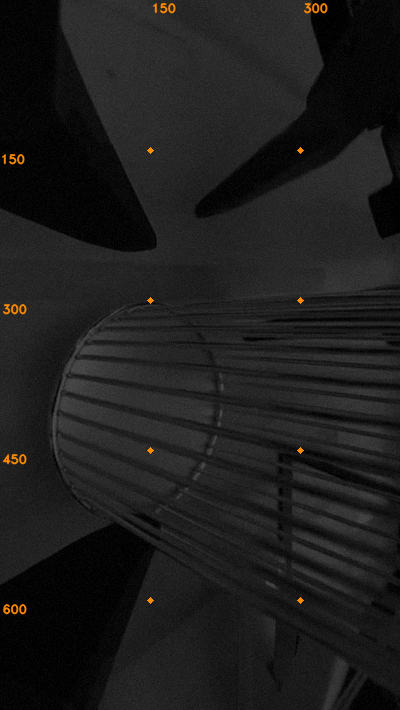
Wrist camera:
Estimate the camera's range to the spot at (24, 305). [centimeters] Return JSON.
{"value_cm": 11.9}

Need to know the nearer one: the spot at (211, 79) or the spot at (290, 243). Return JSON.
{"value": "spot at (211, 79)"}

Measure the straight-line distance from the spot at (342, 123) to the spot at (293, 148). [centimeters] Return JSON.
{"value_cm": 1.7}

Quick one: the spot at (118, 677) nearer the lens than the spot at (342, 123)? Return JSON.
{"value": false}

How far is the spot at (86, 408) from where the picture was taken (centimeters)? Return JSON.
{"value_cm": 11.8}

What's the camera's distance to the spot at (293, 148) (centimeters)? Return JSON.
{"value_cm": 12.9}

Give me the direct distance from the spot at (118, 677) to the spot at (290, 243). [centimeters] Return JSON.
{"value_cm": 23.9}

